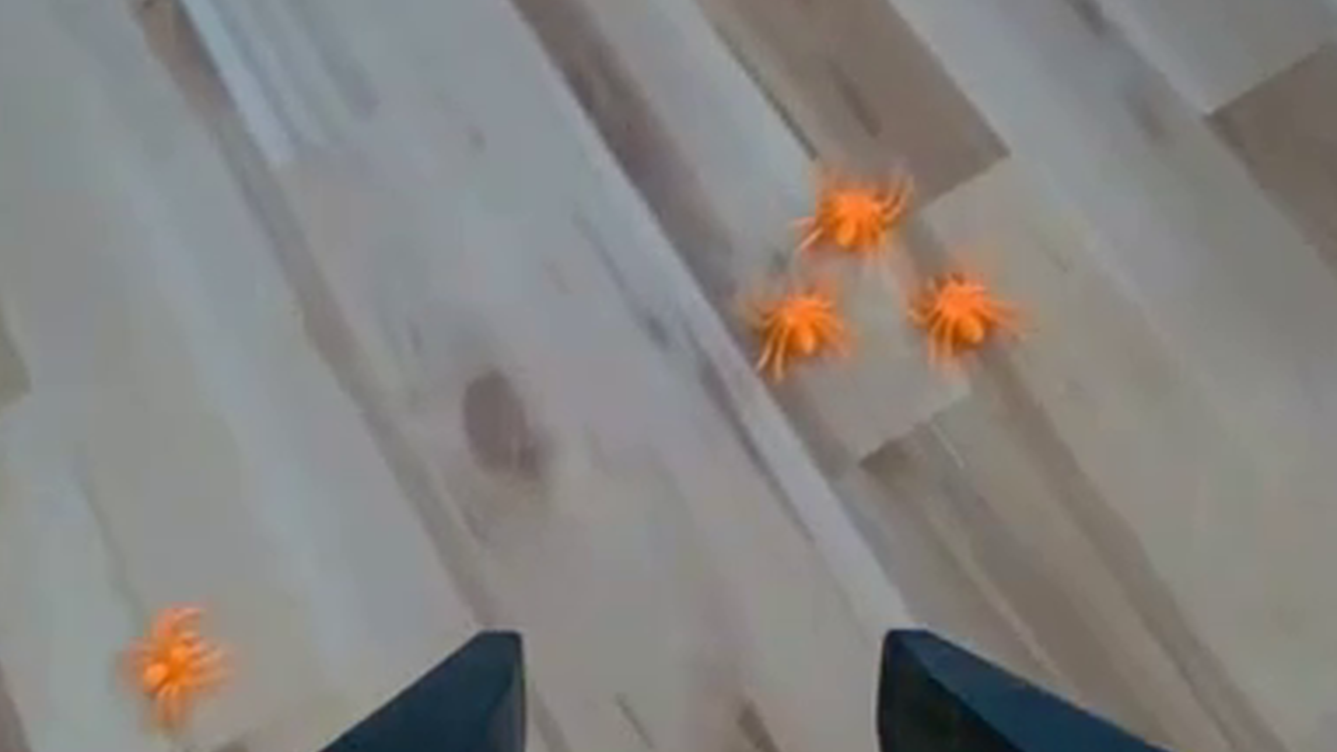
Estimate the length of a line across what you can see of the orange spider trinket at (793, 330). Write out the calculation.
Actual span ~ 2.3 cm
Opposite edges: (760, 344), (841, 311)
Span in the image = sqrt((841 - 760)**2 + (344 - 311)**2) = 87 px
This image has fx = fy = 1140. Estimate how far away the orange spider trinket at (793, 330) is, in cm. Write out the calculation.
Distance from the camera = focal length * actual span / span in the image = 1140 * 2.3 / 87 = 30.1 cm
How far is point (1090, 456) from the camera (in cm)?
27.6
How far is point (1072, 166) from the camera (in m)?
0.294
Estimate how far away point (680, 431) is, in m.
0.296
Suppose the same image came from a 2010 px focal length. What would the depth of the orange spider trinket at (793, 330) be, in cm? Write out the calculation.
Distance from the camera = focal length * actual span / span in the image = 2010 * 2.3 / 87 = 53.1 cm
